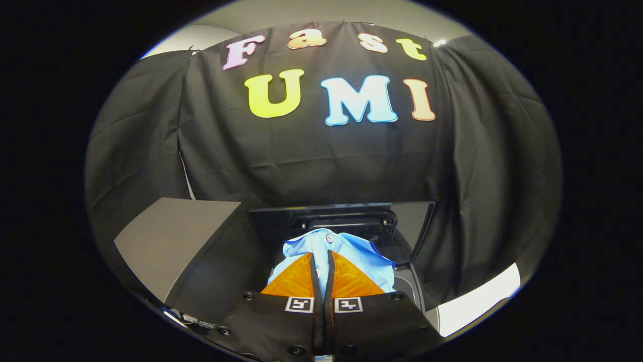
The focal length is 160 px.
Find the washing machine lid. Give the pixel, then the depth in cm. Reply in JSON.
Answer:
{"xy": [342, 221], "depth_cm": 27.1}

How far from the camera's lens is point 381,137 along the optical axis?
72.7 centimetres

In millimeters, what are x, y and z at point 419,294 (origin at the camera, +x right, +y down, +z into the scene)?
(239, 311, 279)

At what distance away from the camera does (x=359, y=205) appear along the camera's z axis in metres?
0.270

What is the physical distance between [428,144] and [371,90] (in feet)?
1.472

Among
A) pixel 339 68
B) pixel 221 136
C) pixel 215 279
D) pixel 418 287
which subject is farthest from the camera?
pixel 221 136

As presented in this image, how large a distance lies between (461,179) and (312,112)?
0.847 metres

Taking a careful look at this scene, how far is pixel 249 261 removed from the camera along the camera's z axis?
0.315 m

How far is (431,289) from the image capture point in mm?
757

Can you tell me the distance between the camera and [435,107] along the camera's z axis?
26.06 inches

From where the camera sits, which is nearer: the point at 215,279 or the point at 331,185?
the point at 215,279

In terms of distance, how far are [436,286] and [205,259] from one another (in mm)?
1264

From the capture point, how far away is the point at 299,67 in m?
0.617

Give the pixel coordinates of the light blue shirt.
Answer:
(347, 252)

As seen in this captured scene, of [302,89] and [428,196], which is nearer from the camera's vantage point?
[302,89]

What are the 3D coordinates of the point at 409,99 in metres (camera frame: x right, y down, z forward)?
(0.428, -0.524, 0.649)

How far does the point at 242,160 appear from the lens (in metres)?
0.798

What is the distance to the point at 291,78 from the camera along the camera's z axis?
64.3 centimetres

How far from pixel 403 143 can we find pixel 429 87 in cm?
45.7
